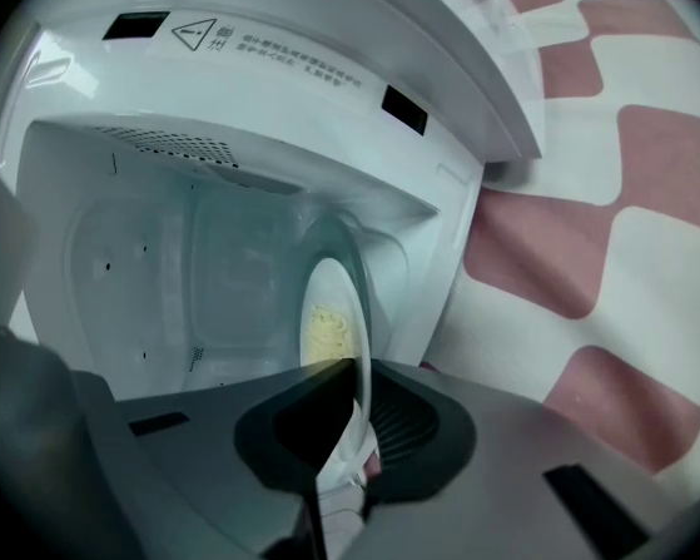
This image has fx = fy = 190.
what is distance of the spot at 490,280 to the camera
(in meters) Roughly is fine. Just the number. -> 0.10
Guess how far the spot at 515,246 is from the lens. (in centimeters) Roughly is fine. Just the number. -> 8
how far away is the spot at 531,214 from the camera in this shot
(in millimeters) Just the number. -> 76
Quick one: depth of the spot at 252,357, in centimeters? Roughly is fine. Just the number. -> 31
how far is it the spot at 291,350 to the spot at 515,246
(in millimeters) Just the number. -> 324
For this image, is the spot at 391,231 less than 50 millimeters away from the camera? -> No
